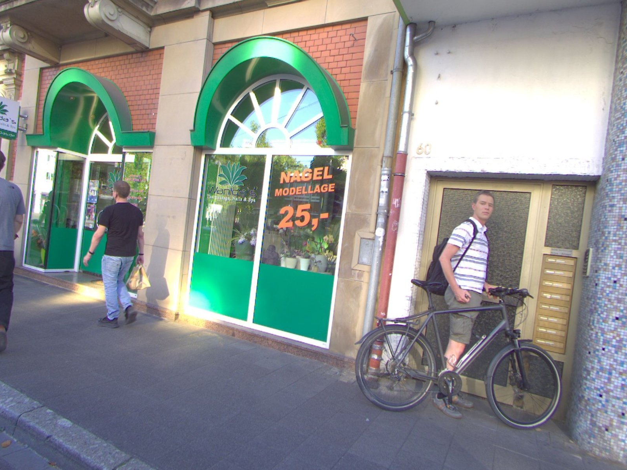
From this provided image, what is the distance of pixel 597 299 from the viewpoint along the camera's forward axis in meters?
3.19

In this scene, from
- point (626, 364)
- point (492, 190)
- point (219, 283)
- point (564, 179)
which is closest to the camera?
point (626, 364)

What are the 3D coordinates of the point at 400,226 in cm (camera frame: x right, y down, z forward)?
(93, -9, 418)

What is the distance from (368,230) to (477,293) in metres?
1.31

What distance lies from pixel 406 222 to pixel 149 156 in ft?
14.4

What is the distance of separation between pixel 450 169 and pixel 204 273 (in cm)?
346

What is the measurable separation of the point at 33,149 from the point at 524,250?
8454 mm

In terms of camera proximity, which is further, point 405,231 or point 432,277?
point 405,231

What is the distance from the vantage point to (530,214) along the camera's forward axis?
12.8ft

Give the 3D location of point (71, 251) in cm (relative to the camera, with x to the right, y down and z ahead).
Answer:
(-474, 31, 748)

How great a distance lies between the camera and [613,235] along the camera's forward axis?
10.3ft

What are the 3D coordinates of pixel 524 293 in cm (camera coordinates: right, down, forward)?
(181, 49, 335)

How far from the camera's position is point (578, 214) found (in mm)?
3721

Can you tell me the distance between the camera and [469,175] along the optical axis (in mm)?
4014

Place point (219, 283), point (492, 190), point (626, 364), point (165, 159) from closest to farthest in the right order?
point (626, 364)
point (492, 190)
point (219, 283)
point (165, 159)

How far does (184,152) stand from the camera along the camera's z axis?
5.53 meters

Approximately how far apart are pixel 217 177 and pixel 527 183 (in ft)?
13.2

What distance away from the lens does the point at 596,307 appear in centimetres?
320

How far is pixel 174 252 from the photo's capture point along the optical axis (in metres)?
5.49

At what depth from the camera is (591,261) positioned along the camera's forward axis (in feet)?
10.9

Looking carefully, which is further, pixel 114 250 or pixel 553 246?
pixel 114 250

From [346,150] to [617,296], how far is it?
2819 mm

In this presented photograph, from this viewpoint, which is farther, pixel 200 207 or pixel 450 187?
pixel 200 207
